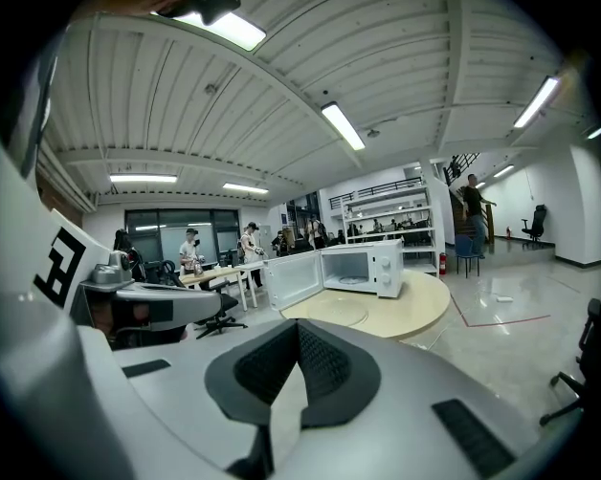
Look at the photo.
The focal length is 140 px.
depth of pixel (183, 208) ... 370.5 centimeters
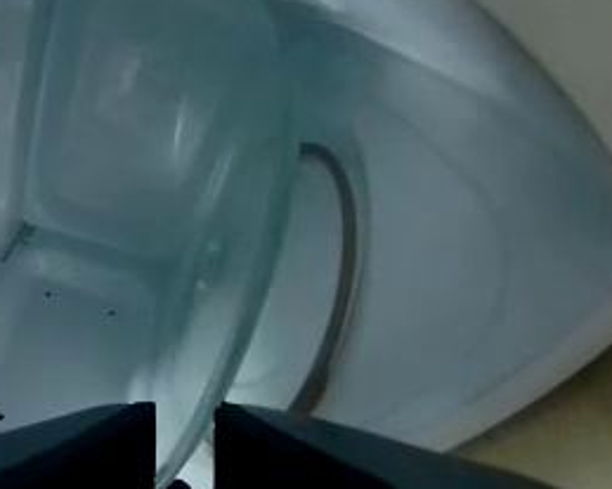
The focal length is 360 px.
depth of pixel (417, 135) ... 11.3 centimeters
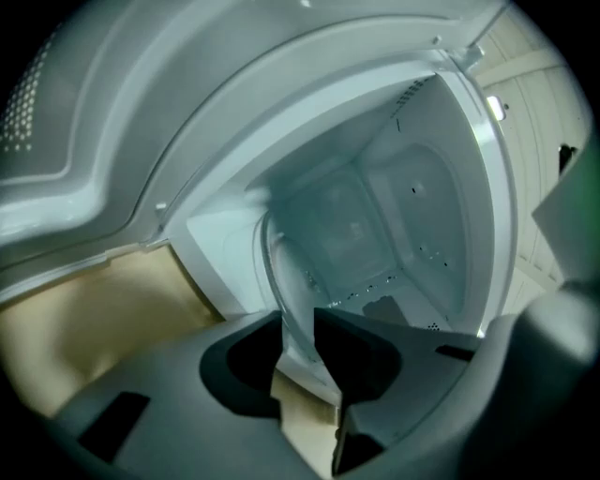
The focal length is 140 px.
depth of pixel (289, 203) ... 29.5 centimeters
